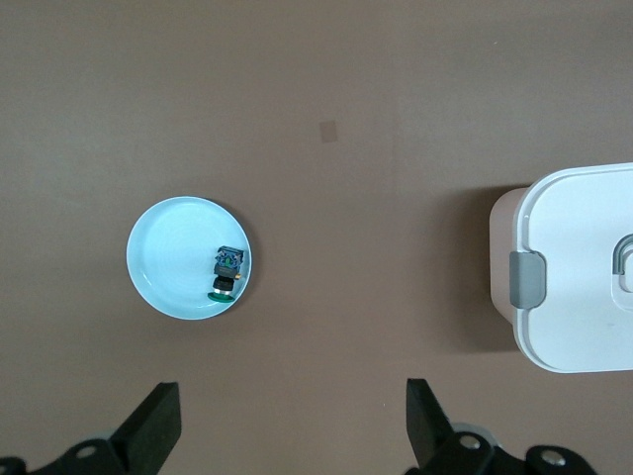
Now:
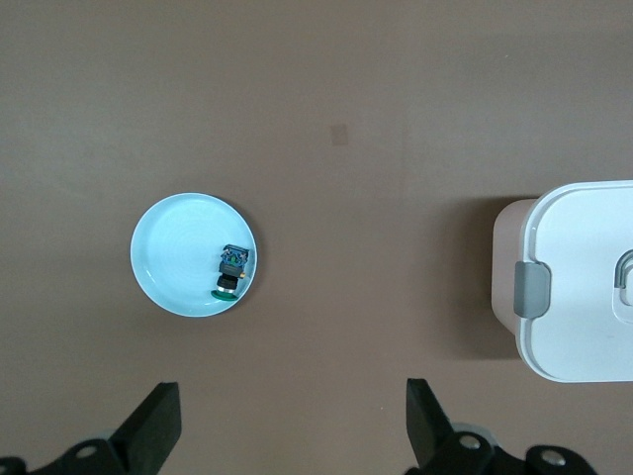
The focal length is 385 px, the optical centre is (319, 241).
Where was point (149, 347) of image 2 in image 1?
[150, 351]
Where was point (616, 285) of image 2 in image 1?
[615, 271]
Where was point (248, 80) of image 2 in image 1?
[235, 81]
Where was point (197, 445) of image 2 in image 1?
[201, 447]
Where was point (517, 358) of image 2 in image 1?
[516, 350]
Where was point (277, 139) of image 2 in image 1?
[267, 138]
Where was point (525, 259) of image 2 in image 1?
[519, 249]
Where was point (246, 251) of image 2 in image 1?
[241, 252]
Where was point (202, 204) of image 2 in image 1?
[195, 207]
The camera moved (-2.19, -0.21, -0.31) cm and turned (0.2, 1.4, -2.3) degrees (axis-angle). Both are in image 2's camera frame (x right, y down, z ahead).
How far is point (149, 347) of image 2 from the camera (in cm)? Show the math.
Match in image 1: (150, 351)
Lens distortion: small
With the camera's turn undone = (150, 351) rotated by (-0.2, -1.4, 2.3) degrees = (134, 347)
Disparity in x = 134 - 149 = -15 px
Pixels from centre = 134 - 319 = -185 px
Depth = (focal length × move right - pixels from centre × move ahead) / disparity = (385 × (-2.19) - (-185) × (-0.31)) / (-15) = (-843.15 - 57.35) / (-15) = -900.5 / (-15) = 60.0 cm
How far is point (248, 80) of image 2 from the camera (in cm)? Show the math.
Match in image 1: (235, 81)
Lens distortion: small
With the camera's turn undone = (235, 81) rotated by (-0.2, -1.4, 2.3) degrees = (232, 78)
Disparity in x = 232 - 248 = -16 px
Pixels from centre = 232 - 319 = -87 px
Depth = (focal length × move right - pixels from centre × move ahead) / disparity = (385 × (-2.19) - (-87) × (-0.31)) / (-16) = (-843.15 - 26.97) / (-16) = -870.12 / (-16) = 54.4 cm
